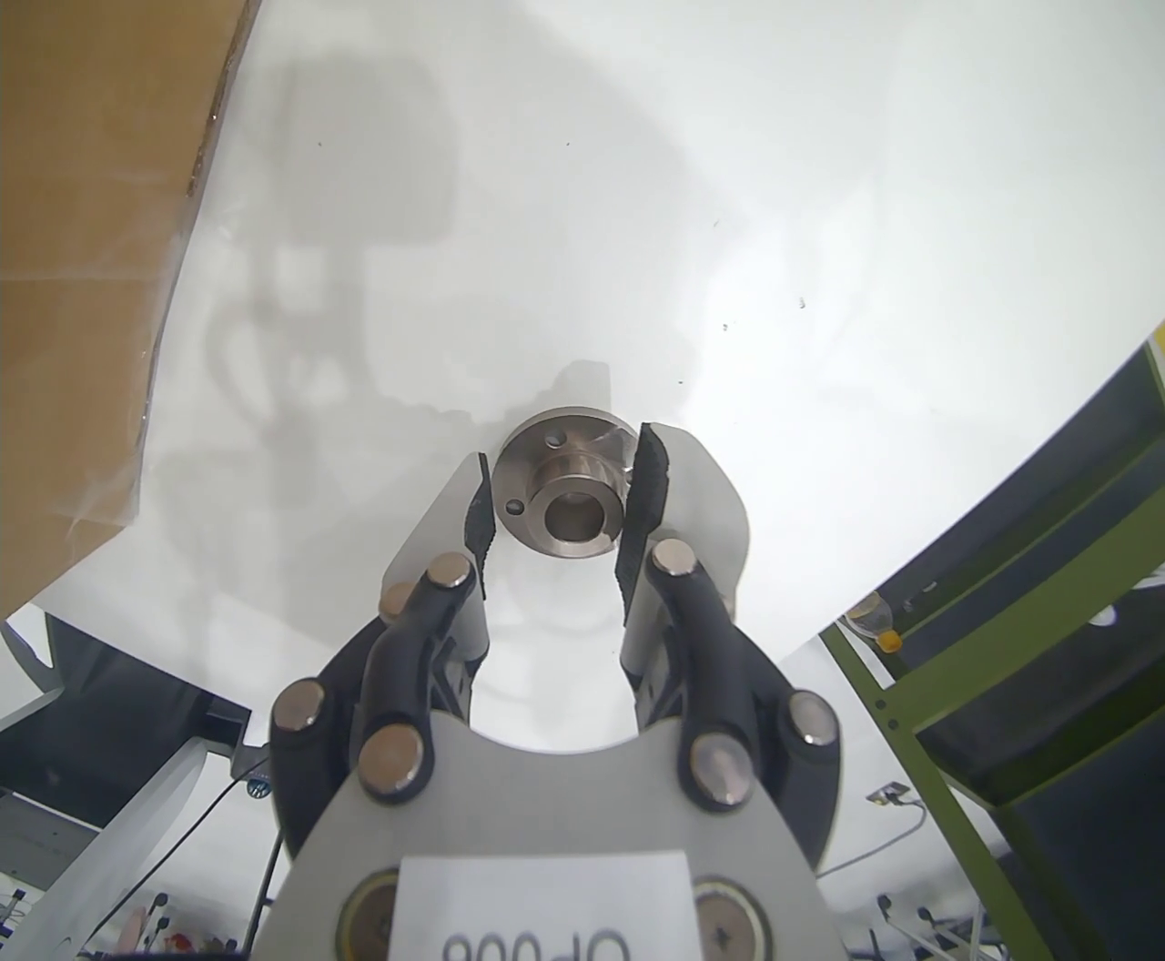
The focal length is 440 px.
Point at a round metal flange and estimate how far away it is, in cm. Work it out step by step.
Location: (560, 471)
Endpoints: (548, 554), (572, 408)
Size in the image = √((572 − 548)² + (554 − 408)²) = 148 px
True size ≈ 4.7 cm
Distance from the camera = focal length × true size ÷ size in the image = 440 × 4.7 ÷ 148 = 14.0 cm
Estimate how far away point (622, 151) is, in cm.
11.0
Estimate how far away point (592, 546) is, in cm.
13.9
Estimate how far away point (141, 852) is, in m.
0.449
